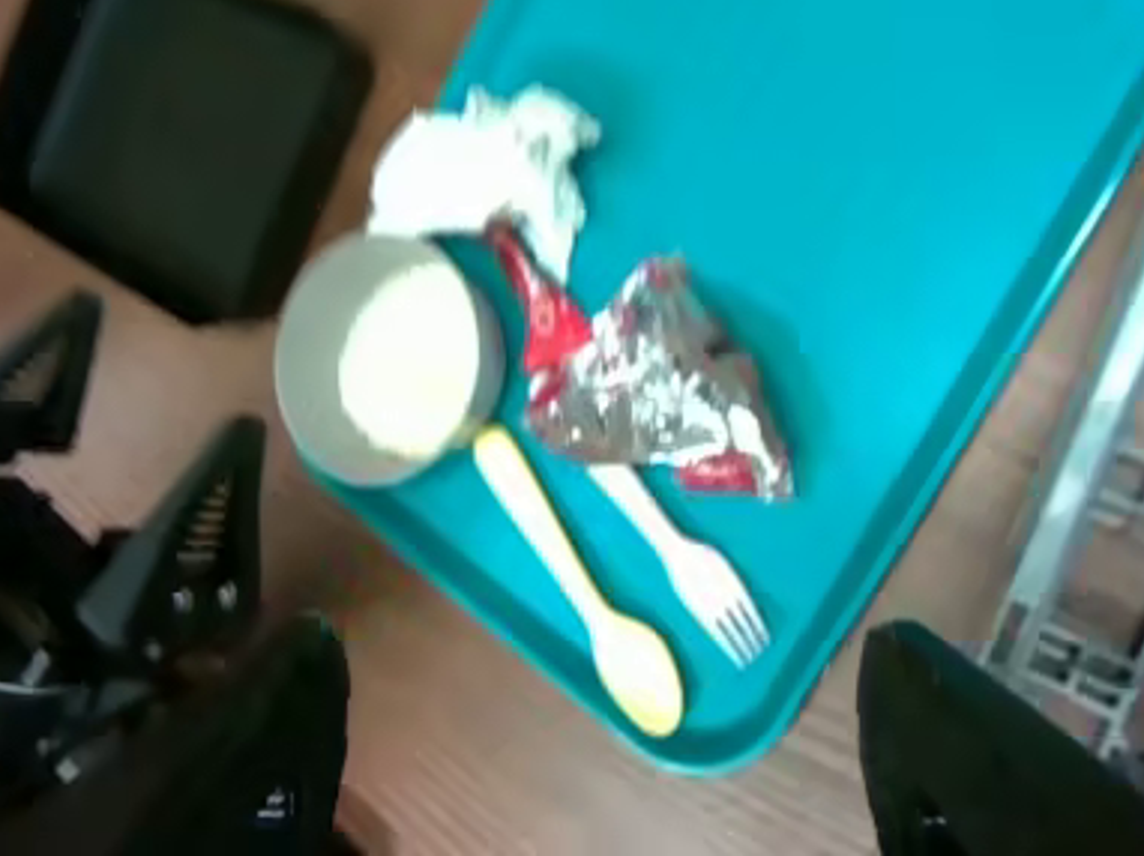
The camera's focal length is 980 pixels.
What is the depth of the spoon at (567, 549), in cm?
44.5
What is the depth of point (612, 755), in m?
0.439
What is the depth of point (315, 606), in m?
0.520
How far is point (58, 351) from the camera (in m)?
0.374
